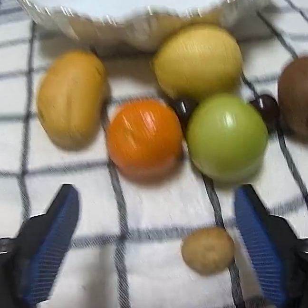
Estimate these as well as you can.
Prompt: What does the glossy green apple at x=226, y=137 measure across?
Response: 49 mm

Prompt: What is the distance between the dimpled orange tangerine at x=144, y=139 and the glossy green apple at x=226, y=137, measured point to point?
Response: 44 mm

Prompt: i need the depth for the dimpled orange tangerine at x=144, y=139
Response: 157 mm

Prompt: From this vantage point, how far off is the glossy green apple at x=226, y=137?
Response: 150 mm

